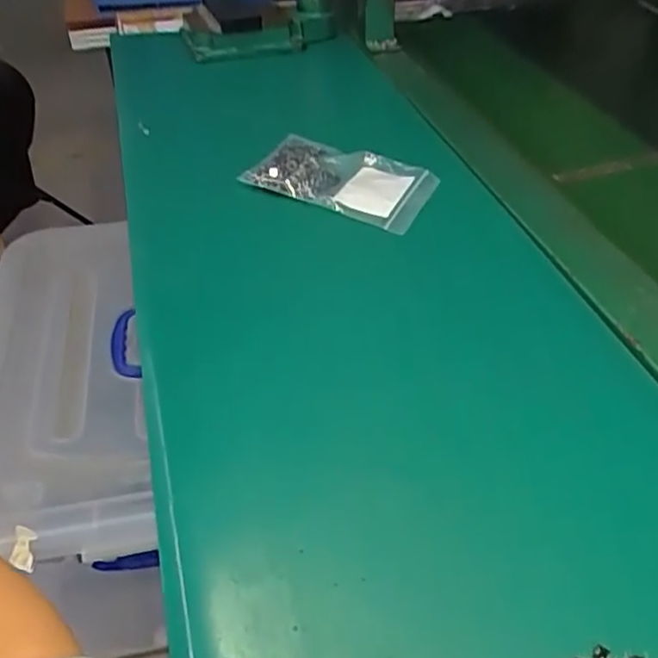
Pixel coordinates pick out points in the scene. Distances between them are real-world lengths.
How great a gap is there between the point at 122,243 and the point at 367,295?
1.869ft

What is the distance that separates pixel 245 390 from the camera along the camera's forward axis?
82.1 centimetres

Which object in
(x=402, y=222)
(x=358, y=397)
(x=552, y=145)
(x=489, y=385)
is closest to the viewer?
(x=402, y=222)

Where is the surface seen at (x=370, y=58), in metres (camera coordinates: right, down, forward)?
(0.053, -0.343, 0.845)

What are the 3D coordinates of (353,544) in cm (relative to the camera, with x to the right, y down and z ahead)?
(3.3, 29.0, 89.9)

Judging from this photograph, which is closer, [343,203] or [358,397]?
[343,203]

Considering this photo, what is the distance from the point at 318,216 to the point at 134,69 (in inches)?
19.77

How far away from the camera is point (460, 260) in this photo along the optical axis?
0.588 m

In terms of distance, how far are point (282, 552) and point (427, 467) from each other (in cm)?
26.4

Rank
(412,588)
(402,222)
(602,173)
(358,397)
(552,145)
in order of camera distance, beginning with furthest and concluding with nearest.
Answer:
1. (552,145)
2. (412,588)
3. (358,397)
4. (602,173)
5. (402,222)

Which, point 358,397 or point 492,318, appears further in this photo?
point 358,397

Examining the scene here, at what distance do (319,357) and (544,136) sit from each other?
1.969 feet

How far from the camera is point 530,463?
74.6cm

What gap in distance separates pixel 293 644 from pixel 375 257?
0.627m

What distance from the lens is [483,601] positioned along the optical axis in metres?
0.820

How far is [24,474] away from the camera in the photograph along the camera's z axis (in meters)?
0.774

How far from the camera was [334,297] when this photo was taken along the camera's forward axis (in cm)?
68.9

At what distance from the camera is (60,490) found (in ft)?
2.537

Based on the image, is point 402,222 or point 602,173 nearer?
point 402,222

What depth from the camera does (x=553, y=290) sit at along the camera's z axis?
560 mm

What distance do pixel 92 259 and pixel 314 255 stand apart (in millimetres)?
591

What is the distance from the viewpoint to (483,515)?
0.796 metres

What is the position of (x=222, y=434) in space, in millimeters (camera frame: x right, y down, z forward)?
(-137, 136, 863)
